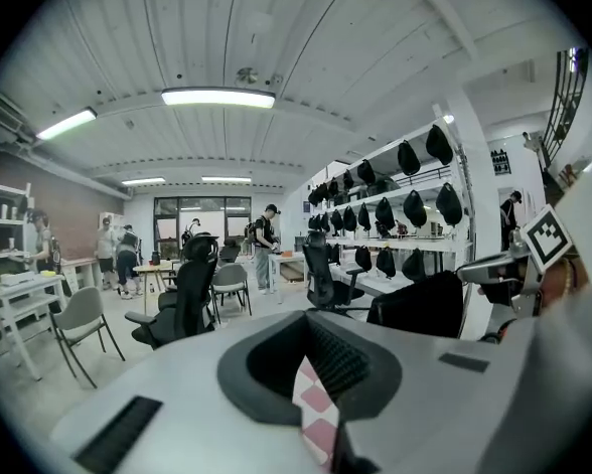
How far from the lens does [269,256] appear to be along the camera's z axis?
267.2cm

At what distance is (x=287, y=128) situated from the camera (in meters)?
2.225

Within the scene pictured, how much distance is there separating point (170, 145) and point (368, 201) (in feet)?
11.506

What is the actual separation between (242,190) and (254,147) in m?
1.875

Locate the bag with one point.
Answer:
(430,304)

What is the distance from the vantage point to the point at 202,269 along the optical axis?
895 mm

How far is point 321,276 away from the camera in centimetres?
154.9

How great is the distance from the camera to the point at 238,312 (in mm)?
2036

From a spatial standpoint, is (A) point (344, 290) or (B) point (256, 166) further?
(B) point (256, 166)

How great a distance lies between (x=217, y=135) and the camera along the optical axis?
2216 millimetres

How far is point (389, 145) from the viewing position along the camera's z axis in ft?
3.476

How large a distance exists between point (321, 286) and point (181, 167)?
374.9 centimetres

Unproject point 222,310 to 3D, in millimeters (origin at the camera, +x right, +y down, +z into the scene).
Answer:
(-1127, 1113, 2049)

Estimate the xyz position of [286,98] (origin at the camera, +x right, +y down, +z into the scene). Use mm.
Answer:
(-139, -1823, 1576)

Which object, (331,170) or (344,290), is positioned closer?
(344,290)

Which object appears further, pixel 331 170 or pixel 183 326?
pixel 331 170

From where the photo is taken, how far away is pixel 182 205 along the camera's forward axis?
3.864m

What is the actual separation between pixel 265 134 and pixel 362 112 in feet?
5.414
